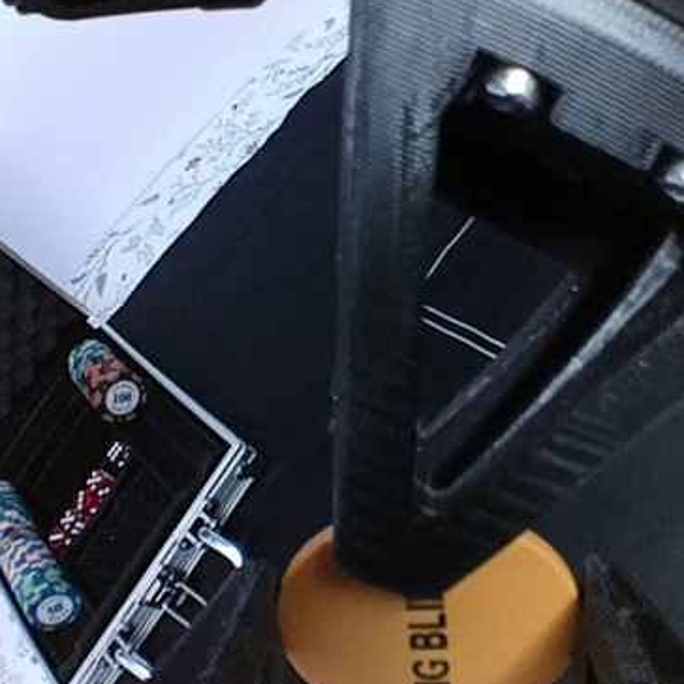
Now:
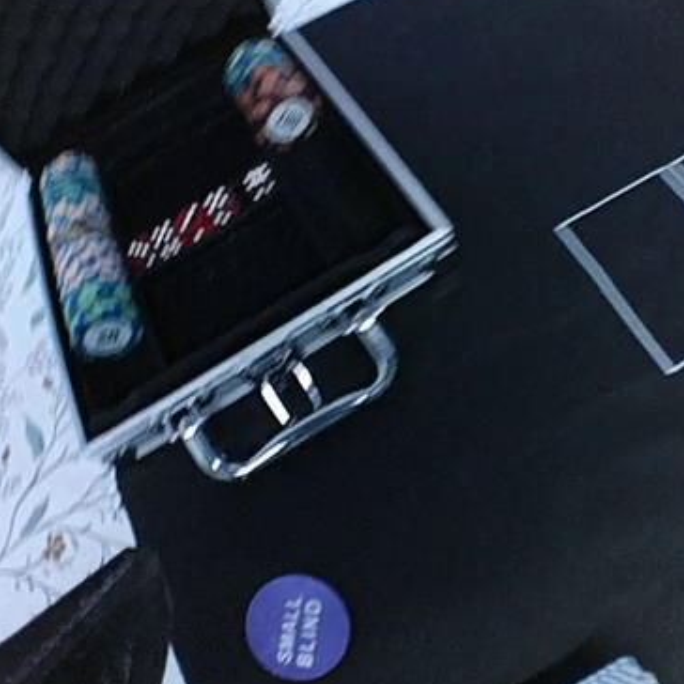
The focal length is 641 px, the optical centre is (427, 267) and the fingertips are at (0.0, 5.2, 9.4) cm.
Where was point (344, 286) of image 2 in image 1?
[185, 512]
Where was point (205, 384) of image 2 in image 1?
[122, 618]
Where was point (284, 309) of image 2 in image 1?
[154, 543]
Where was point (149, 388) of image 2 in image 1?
[85, 634]
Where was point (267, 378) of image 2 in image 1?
[164, 600]
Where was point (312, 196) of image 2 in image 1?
[153, 450]
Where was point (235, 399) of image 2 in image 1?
[153, 624]
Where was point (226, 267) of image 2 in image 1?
[120, 527]
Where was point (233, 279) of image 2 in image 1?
[127, 534]
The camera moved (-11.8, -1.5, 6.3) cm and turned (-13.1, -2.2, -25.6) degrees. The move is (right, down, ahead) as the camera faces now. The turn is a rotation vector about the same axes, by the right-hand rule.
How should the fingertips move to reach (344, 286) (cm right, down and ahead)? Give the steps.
Match in image 1: (185, 512)
Lens distortion: too large to triangulate
Estimated depth ≈ 28.6 cm
Right of the camera = (x − centre x) × depth / focal length = (344 − 427) × 28.6 / 641 = -3.7 cm
Down from the camera = (y − centre y) × depth / focal length = (286 − 267) × 28.6 / 641 = 0.8 cm
Offset = (right, down, depth) − fingertips = (-3.7, 0.8, 28.6) − (0.0, 5.2, 9.4) = (-3.7, -4.4, 19.2) cm
Between the fingers? no
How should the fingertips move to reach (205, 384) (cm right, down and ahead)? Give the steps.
Match in image 1: (122, 618)
Lens distortion: too large to triangulate
Estimated depth ≈ 27.3 cm
Right of the camera ≈ -10.0 cm
Down from the camera ≈ 5.2 cm
Offset = (right, down, depth) − fingertips = (-10.0, 5.2, 27.3) − (0.0, 5.2, 9.4) = (-10.0, 0.0, 17.9) cm
Between the fingers? no
